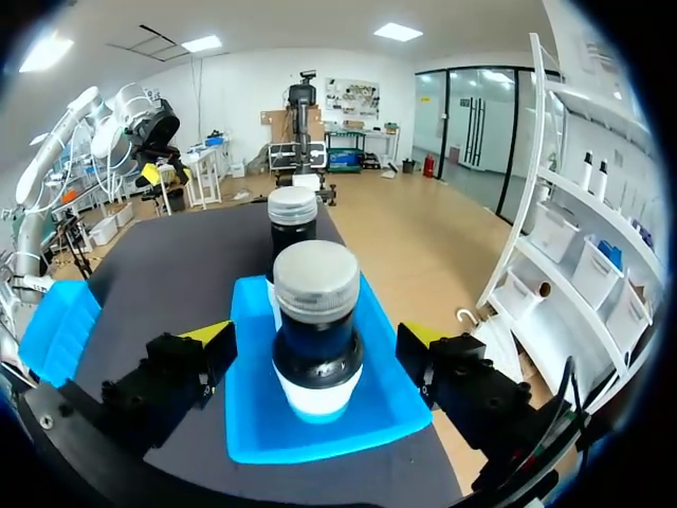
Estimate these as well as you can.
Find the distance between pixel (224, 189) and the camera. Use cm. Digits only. 310.6
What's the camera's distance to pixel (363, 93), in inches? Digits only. 140.8
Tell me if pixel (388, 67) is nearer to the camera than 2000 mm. no
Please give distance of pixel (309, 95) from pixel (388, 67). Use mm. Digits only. 2795
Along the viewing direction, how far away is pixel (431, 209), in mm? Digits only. 2580
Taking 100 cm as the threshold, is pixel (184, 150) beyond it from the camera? yes
